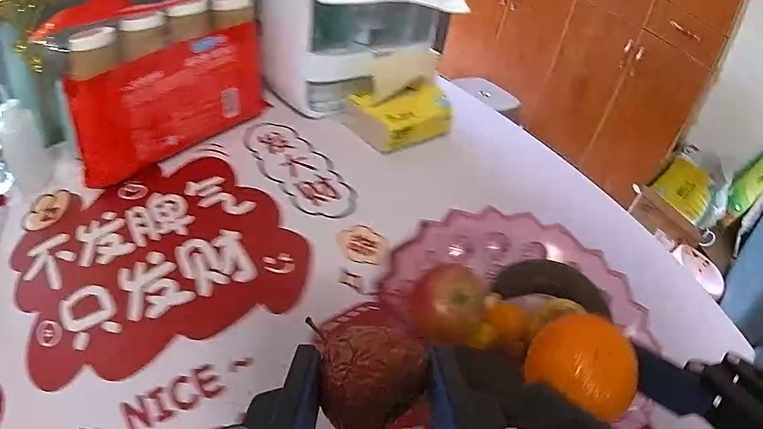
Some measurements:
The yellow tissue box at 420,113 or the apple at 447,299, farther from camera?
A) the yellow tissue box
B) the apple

A

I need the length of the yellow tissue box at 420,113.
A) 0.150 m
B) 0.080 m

A

